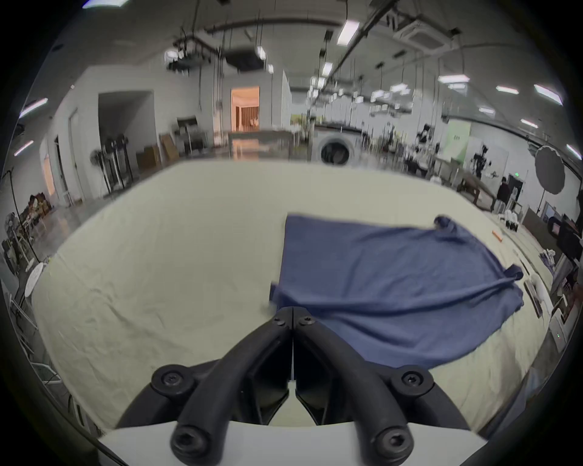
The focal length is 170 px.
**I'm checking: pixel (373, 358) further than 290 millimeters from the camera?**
No

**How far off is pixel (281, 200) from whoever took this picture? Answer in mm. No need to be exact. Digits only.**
488

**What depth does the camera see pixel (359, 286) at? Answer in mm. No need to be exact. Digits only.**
252

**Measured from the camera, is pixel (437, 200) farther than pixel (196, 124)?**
No

